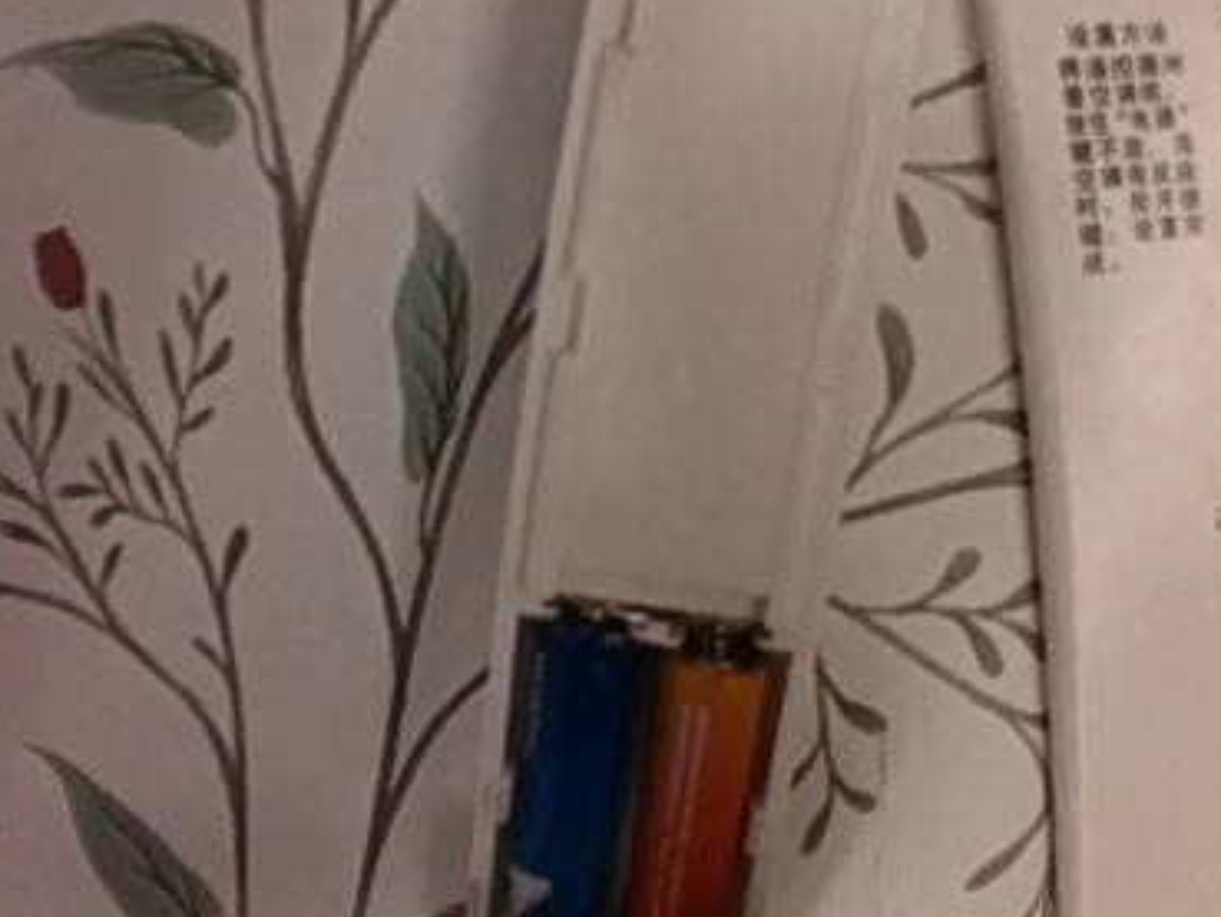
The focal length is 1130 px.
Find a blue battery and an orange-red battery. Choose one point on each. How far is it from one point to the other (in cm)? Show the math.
Blue battery: at (584, 706), depth ≈ 9.8 cm
Orange-red battery: at (709, 703), depth ≈ 9.9 cm
Gap in the image plane ≈ 1.1 cm
Depth gap = 9.9 - 9.8 = 0.1 cm
Total distance = sqrt(gap in the image plane^2 + depth gap^2) = sqrt(1.1^2 + 0.1^2) = 1.1 cm
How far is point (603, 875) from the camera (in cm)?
10.0
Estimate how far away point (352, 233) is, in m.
0.11
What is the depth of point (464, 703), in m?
0.12
